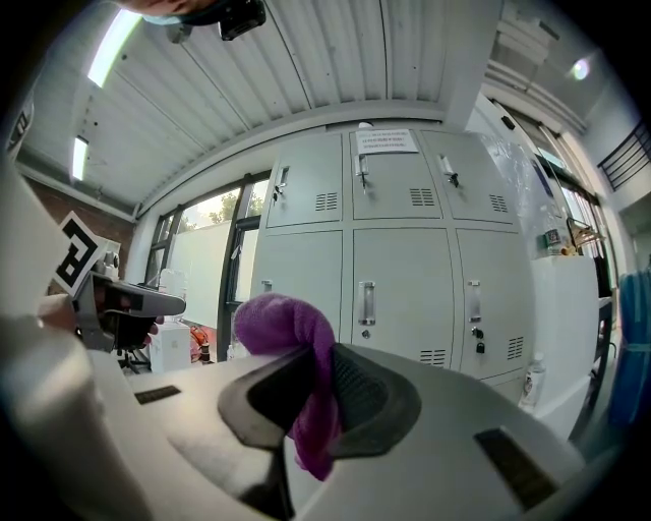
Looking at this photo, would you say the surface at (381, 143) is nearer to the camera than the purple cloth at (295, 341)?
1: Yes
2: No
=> 2
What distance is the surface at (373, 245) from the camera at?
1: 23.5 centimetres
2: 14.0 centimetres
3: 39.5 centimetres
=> 3
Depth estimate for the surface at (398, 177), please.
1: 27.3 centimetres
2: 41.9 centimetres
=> 2
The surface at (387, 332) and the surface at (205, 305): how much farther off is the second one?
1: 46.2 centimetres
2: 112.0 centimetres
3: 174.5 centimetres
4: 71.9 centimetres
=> 2
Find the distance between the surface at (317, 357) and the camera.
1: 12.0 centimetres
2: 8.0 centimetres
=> 2
